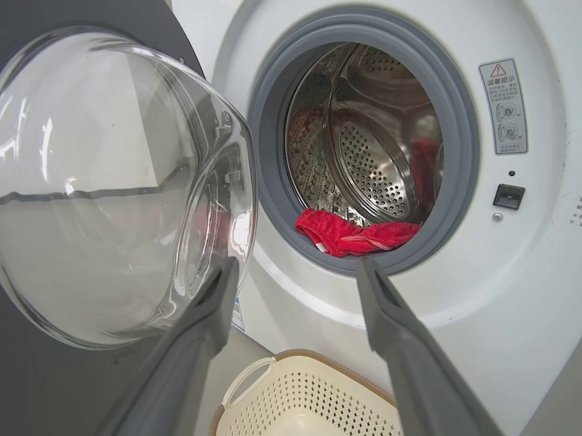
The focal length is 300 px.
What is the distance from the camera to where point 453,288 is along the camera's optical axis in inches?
13.64

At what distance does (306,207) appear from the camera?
55.5 centimetres

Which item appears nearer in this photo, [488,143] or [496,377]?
[488,143]

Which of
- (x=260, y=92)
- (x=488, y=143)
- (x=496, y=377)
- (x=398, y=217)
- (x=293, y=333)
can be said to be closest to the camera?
(x=488, y=143)

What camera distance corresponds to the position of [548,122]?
0.238 m

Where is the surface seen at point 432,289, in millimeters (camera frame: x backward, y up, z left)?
(-366, -89, -174)

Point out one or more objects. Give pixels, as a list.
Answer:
- glass bowl [100,181]

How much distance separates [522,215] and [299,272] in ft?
1.070

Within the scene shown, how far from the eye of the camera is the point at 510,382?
324 mm

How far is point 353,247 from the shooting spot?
455mm

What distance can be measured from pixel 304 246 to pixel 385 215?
0.339 metres

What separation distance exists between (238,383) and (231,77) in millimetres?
464

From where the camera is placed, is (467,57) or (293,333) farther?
(293,333)

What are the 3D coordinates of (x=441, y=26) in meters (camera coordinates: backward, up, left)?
(-0.265, 0.175, -0.136)

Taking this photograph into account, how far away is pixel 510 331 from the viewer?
30.5 cm

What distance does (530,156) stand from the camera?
0.259 metres

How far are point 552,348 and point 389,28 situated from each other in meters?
0.356

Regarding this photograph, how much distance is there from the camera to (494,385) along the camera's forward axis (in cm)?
33.7
